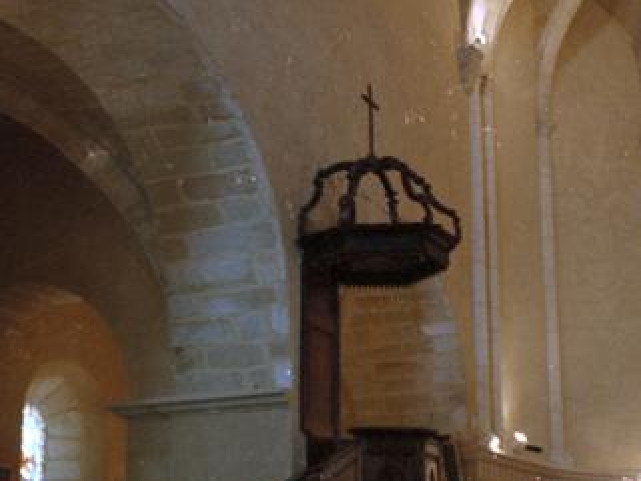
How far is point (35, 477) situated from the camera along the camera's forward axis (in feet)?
48.4

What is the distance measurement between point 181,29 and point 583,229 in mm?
11615

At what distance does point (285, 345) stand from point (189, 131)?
69.9 inches

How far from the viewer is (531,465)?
1671cm

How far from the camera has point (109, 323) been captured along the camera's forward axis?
471 inches

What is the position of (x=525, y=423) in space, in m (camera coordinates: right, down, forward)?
(2.77, 2.49, 17.87)

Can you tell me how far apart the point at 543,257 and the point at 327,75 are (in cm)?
836

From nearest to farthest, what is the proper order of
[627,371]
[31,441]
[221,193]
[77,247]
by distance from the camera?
[221,193] < [77,247] < [31,441] < [627,371]

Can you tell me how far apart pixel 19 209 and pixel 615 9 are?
35.7 feet

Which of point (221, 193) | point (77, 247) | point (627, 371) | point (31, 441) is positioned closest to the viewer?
point (221, 193)

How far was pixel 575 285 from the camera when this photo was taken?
63.4 feet

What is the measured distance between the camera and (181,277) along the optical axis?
1026 cm

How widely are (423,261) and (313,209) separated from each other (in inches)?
40.7

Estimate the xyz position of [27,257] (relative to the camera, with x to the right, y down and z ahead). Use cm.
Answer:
(-282, 16, 1245)

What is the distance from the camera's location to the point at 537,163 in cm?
1931

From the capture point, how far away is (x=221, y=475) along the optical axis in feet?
32.8

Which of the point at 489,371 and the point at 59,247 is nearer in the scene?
the point at 59,247

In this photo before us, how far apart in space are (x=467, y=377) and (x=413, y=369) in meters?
0.71

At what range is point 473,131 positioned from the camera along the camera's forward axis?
16.2 meters

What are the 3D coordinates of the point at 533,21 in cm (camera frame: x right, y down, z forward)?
(309, -318, 1949)

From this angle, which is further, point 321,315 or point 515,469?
point 515,469

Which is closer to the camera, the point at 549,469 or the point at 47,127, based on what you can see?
the point at 47,127

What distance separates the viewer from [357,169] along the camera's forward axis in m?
10.3
